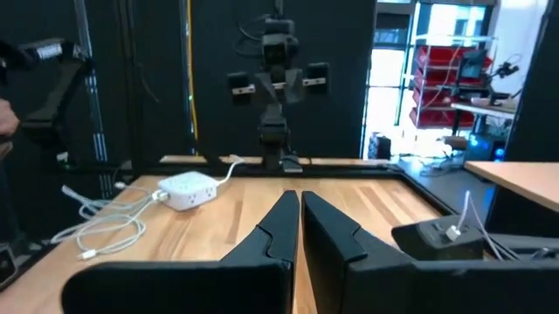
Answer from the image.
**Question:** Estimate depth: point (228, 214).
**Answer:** 0.57 meters

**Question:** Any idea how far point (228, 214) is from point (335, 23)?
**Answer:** 1.26 meters

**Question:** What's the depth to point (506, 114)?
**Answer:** 2.63 meters

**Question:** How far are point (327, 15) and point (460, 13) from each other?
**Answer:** 3.28 meters

